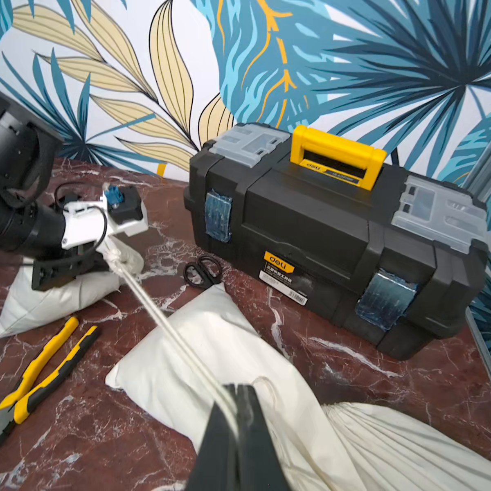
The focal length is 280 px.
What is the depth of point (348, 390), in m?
0.375
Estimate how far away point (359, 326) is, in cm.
40.5
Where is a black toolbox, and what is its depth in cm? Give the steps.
Location: (377, 256)
Opposite edges: (191, 159), (475, 296)
Size in the image = sqrt((475 - 191)**2 + (296 - 159)**2) = 315 px
Actual size ~ 39.3 cm
Depth = focal length * actual size / size in the image = 280 * 39.3 / 315 = 34.9 cm
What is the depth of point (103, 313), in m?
0.434
